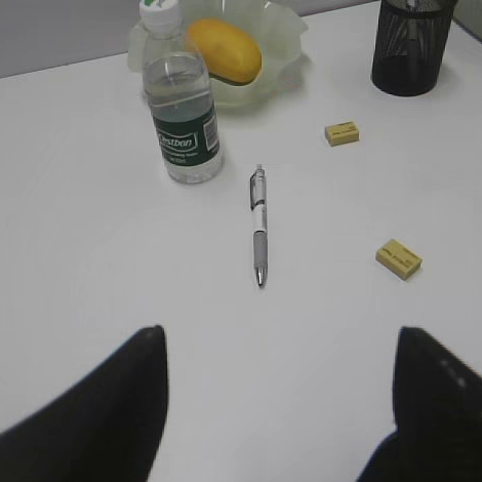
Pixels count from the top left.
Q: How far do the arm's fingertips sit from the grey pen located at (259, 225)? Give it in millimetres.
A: 340 millimetres
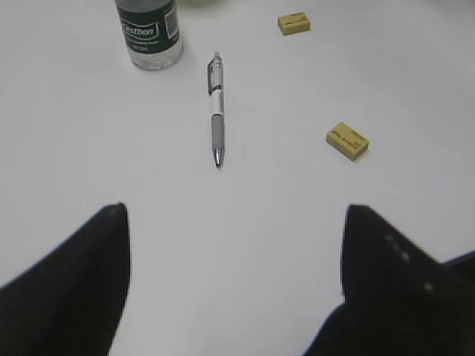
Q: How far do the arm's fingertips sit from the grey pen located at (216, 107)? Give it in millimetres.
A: 340 millimetres
